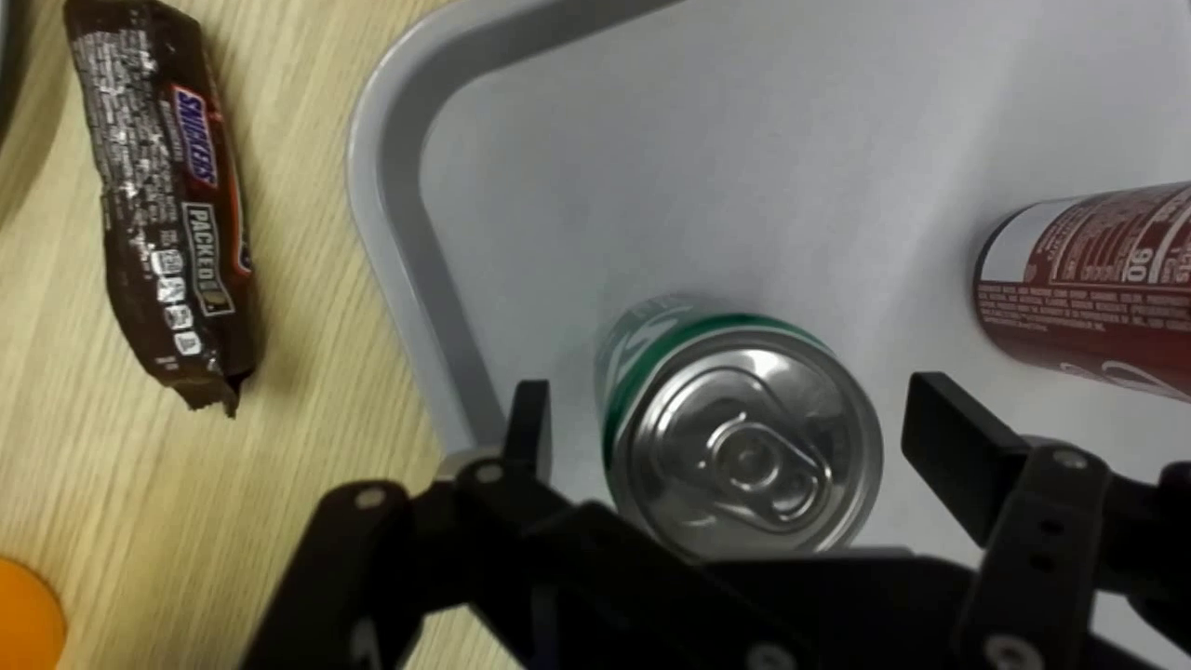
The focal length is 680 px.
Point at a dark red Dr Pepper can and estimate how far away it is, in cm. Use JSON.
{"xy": [1085, 259], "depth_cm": 18.6}
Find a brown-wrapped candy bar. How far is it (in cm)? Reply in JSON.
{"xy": [175, 234], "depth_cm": 20.5}
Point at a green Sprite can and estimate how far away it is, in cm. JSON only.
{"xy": [742, 429], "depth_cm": 15.9}
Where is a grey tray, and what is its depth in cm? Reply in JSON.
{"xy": [770, 154], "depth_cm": 23.7}
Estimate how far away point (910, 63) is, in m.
0.235
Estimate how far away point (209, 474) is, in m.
0.242
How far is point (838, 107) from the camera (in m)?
0.236
